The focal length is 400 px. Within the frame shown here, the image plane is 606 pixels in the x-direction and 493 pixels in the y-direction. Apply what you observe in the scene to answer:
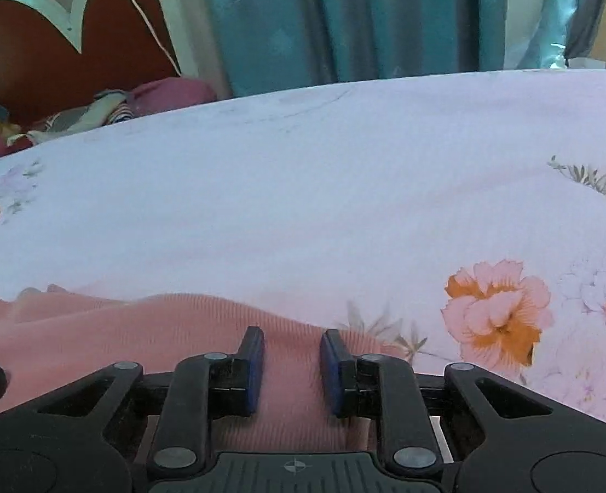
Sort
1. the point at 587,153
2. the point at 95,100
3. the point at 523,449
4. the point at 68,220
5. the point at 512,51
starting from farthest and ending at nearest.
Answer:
the point at 95,100 → the point at 512,51 → the point at 68,220 → the point at 587,153 → the point at 523,449

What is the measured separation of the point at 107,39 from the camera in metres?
1.08

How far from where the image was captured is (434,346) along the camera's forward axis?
161mm

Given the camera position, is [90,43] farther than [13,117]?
No

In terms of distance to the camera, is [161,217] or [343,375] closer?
[343,375]

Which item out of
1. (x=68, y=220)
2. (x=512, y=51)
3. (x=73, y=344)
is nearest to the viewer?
(x=73, y=344)

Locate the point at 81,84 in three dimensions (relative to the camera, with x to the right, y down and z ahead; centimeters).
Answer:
(-75.6, -55.5, 117.9)

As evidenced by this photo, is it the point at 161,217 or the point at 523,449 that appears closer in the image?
the point at 523,449

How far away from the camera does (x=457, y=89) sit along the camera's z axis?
316 mm

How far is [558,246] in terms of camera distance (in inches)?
7.18

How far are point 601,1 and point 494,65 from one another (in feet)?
1.47

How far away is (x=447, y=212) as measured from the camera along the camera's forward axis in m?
0.22

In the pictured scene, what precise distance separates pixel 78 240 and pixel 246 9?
0.99 m

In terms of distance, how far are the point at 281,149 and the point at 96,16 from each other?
117.7cm

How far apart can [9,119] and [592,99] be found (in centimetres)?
173.6

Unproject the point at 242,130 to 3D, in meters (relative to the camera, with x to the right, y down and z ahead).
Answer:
(-0.049, -0.094, 0.322)

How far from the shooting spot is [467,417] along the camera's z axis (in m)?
0.07

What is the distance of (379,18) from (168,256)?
1.05m

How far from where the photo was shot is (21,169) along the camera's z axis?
0.37 meters

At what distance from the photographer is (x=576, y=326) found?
149mm

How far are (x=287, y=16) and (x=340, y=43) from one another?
17.1 centimetres

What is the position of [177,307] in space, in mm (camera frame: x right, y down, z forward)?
(-49, 24, 153)

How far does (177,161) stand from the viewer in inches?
12.07
